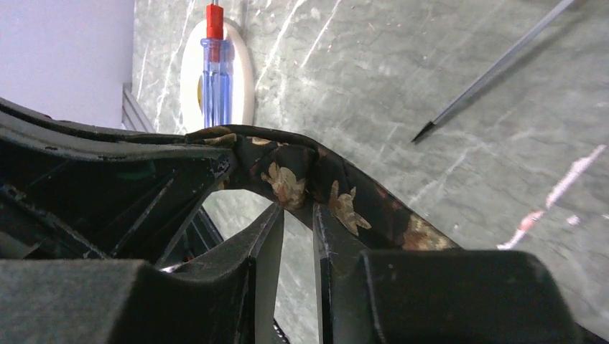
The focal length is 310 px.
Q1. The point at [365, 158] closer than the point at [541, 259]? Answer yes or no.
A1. no

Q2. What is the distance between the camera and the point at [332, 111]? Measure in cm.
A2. 17.6 centimetres

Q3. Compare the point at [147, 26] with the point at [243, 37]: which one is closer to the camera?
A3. the point at [243, 37]

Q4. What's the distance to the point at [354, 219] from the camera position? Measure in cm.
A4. 15.9 centimetres

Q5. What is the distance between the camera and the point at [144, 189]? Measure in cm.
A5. 14.0 centimetres

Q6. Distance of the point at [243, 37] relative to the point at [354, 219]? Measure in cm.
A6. 16.2 centimetres

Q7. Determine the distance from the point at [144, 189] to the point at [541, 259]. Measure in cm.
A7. 16.2 centimetres

